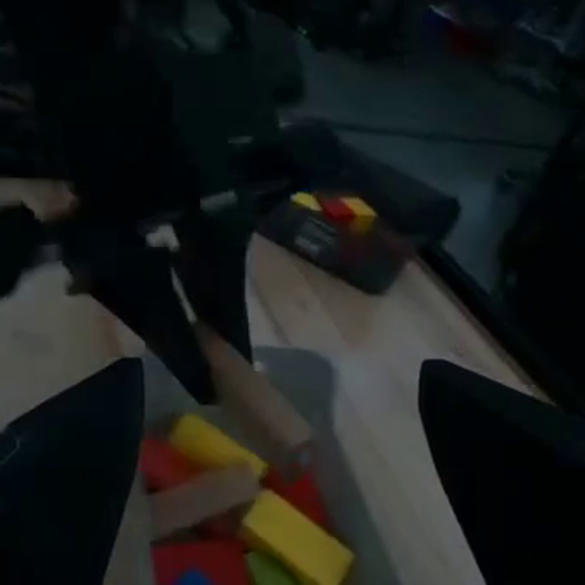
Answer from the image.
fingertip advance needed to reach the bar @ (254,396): 0.07 metres
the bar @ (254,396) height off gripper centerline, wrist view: down: 0.05 metres
